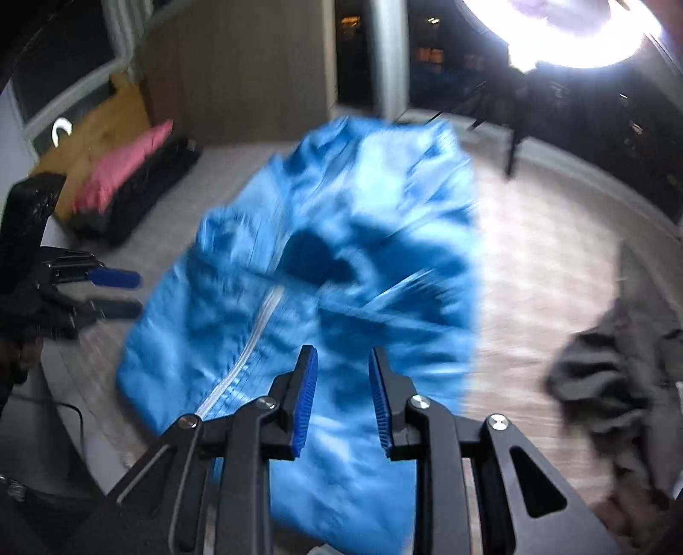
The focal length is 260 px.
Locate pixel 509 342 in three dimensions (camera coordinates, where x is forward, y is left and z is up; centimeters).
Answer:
(18.5, -14.1, -4.6)

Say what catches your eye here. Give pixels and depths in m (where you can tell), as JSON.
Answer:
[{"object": "cloth", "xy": [315, 255], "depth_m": 0.221}, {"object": "pink garment", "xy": [123, 171]}, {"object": "bright lamp", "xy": [572, 30]}]

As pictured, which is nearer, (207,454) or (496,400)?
(207,454)

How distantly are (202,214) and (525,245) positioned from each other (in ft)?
1.38

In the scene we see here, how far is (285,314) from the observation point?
0.649 ft

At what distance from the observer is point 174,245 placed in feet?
1.00

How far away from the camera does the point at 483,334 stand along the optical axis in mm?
193

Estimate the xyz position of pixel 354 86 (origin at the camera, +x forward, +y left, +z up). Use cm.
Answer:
(39.0, -2.5, 37.8)

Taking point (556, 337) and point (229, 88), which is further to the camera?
point (229, 88)

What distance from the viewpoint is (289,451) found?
0.208ft

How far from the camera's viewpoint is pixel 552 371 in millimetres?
163

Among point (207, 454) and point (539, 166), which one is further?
point (539, 166)

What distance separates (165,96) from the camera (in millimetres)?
397

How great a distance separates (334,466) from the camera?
5.77 inches

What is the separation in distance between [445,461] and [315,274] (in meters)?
0.18

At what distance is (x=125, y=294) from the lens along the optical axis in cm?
27.0

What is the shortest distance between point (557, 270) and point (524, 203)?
11.4cm

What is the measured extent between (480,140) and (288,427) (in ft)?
1.67
